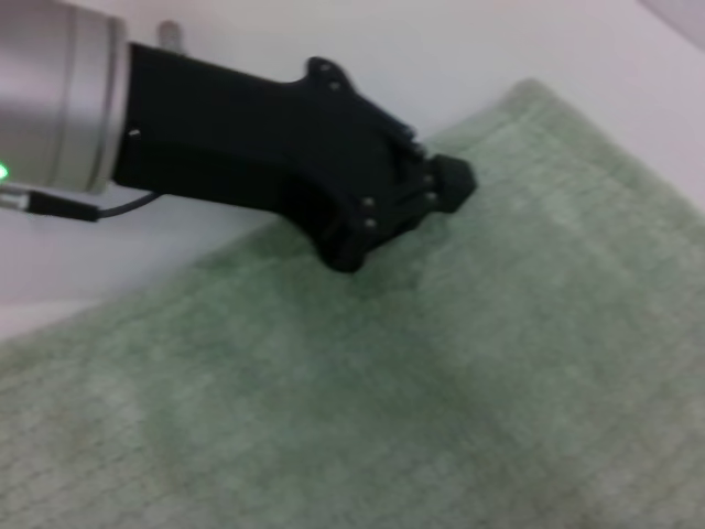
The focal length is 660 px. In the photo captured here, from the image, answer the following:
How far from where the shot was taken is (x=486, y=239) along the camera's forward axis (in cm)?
29.1

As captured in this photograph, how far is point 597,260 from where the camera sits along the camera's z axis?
288mm

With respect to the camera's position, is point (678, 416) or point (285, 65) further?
point (285, 65)

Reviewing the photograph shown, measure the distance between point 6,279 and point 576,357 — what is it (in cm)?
22.9

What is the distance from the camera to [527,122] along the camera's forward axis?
13.00 inches

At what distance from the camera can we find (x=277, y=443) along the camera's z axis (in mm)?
238

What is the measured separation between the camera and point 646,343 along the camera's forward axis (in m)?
0.269

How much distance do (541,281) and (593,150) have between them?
0.271ft

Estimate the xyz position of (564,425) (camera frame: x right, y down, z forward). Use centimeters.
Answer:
(7.6, 5.9, 24.9)

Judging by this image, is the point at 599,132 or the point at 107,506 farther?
the point at 599,132

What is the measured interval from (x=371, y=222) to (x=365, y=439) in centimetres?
7.9

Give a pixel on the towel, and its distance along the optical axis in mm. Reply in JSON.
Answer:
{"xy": [463, 398], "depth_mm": 252}

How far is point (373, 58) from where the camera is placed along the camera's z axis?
1.161ft

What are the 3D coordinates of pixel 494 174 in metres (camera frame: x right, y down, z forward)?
(0.062, -0.043, 0.311)

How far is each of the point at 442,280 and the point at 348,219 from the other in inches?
2.40

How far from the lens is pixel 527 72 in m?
0.353

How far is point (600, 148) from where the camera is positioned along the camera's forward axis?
32.4cm
